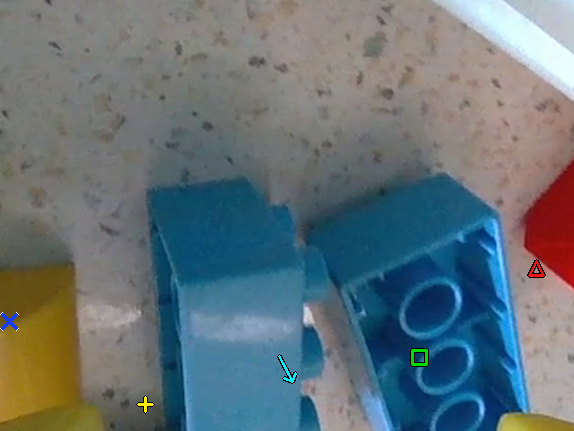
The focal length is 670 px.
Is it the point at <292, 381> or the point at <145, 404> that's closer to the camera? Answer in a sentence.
Of the point at <292, 381> and the point at <145, 404>, the camera is closer to the point at <292, 381>.
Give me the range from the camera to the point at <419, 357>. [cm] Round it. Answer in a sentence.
In camera coordinates, the point at <419, 357> has a depth of 13 cm.
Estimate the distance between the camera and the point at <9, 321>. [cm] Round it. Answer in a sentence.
The distance between the camera and the point at <9, 321> comes out to 11 cm.
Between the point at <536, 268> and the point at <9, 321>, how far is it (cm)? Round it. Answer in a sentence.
The Euclidean distance from the point at <9, 321> to the point at <536, 268> measures 12 cm.
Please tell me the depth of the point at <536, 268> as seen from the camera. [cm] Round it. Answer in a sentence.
From where the picture was taken, the point at <536, 268> is about 16 cm away.
